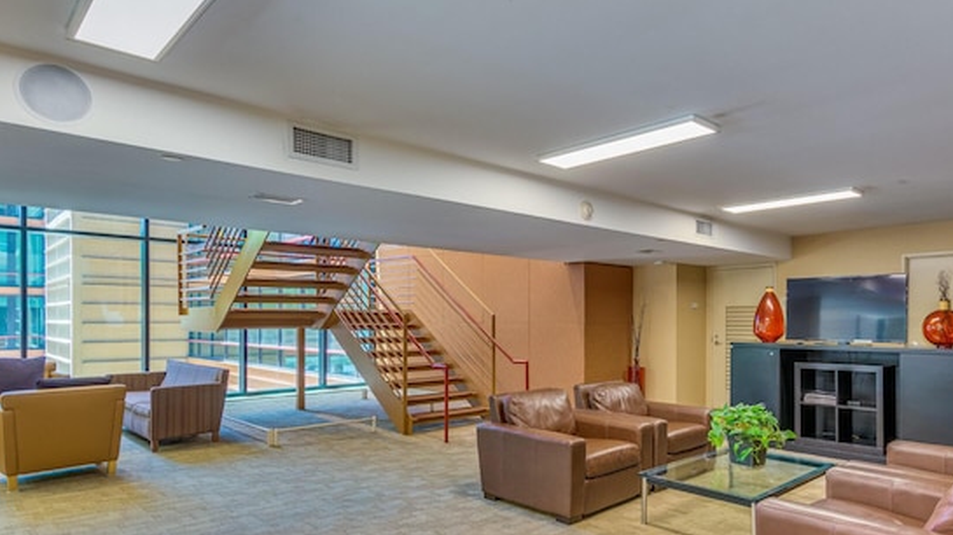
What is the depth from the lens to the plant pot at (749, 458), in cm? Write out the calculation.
Edges: (728, 453), (766, 455)
Real size across the view ≈ 26.2 cm
Size in the image = √((766 − 728)² + (455 − 453)²) = 38 px
Focal length ≈ 600 px
Depth = focal length × real size ÷ size in the image = 600 × 26.2 ÷ 38 = 413.7 cm
